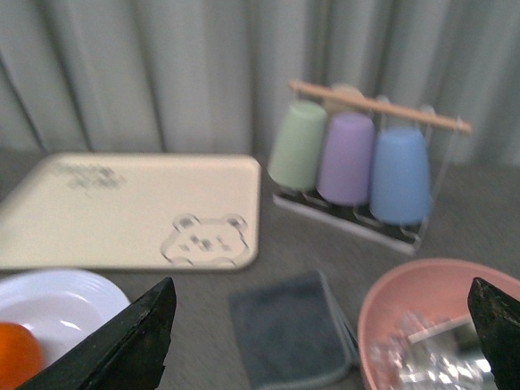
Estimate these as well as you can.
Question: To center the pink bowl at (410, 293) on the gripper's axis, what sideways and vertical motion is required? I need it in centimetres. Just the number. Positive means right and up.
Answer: (12, -19)

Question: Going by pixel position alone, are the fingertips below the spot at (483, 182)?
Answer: Yep.

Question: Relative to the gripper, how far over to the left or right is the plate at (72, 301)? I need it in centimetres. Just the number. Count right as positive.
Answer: -25

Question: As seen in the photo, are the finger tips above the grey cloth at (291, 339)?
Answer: Yep.

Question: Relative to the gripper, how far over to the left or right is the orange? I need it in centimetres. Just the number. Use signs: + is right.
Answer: -25

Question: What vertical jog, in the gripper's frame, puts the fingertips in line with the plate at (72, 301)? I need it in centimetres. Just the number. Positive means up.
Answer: -22

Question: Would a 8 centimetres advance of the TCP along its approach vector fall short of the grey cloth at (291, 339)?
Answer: Yep.

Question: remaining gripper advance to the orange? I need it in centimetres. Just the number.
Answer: 13

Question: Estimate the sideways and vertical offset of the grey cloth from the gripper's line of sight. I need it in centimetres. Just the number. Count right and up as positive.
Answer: (0, -25)

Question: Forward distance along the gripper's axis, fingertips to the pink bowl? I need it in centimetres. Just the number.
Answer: 20

